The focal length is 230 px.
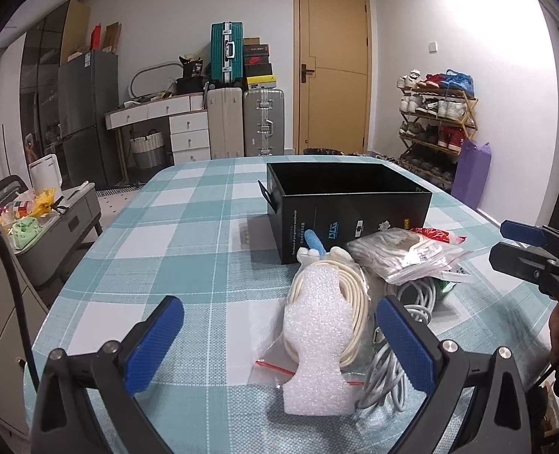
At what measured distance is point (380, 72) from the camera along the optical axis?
2.030m

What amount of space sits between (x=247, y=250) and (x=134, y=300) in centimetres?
13.3

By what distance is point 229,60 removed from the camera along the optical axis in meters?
1.526

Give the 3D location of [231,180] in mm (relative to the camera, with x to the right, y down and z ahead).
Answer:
(-100, -96, 462)

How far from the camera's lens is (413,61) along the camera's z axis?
146.9 cm

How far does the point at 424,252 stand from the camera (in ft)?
0.465

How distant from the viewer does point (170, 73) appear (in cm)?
169.6

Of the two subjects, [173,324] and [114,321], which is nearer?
[173,324]

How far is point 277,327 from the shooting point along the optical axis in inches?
6.45

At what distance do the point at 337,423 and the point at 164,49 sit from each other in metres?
2.684

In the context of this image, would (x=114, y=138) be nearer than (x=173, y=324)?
No

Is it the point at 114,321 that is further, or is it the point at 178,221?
the point at 178,221

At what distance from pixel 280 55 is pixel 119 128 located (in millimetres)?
1746

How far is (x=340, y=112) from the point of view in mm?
2328

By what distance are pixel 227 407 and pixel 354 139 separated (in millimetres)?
2840

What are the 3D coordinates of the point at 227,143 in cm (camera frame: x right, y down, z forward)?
(-44.7, -72.6, 186.5)

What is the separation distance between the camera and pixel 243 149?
192.4 centimetres

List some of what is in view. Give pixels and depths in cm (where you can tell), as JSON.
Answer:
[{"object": "open black box", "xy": [348, 206], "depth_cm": 21.1}, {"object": "coiled cream cord", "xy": [351, 299]}]
